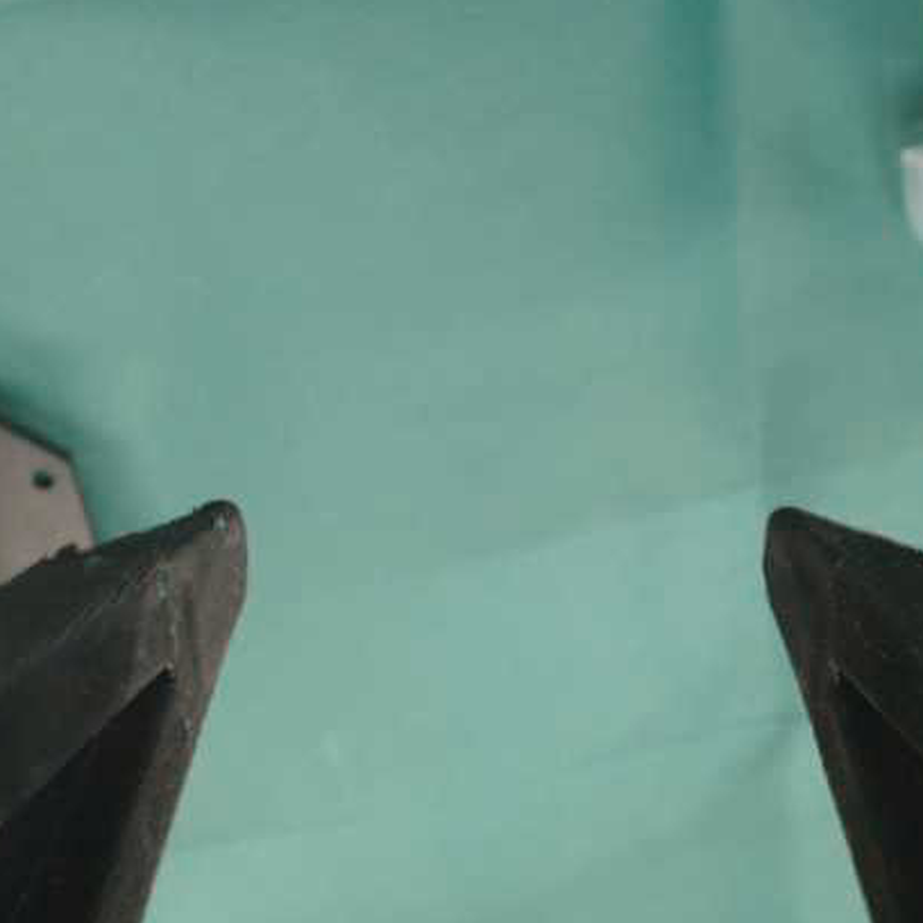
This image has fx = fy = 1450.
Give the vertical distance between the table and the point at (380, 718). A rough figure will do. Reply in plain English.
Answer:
It's 0 cm up.
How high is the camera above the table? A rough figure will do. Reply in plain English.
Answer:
The camera is at 37 cm.
